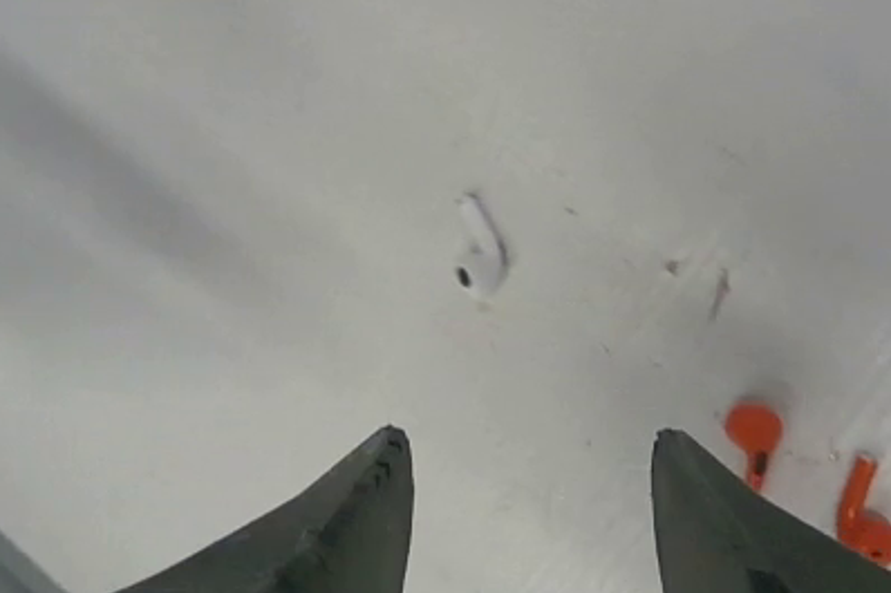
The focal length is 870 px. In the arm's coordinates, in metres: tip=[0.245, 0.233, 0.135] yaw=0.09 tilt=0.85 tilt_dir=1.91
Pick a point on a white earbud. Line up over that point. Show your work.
White earbud: at (480, 269)
Going straight down, the gripper lands at: (645, 377)
Gap right in the picture: about -0.049 m
Gap up in the picture: about 0.034 m
Picture right, in the arm's axes = (cos(yaw), sin(yaw)) = (cos(0.09), sin(0.09)) = (0.996, 0.090)
Picture up, in the arm's axes = (-sin(yaw), cos(yaw)) = (-0.090, 0.996)
Move = gap right * picture right + gap up * picture up = -0.049 * (0.996, 0.090) + 0.034 * (-0.090, 0.996) = (-0.052, 0.029) m
Target = tip + move = (0.245, 0.233) + (-0.052, 0.029) = (0.193, 0.262) m
Length of the move = sqrt((-0.052)^2 + 0.029^2) = 0.060 m
Lined up to begin with (within 0.02 m)? 0.060 >= 0.02, so no
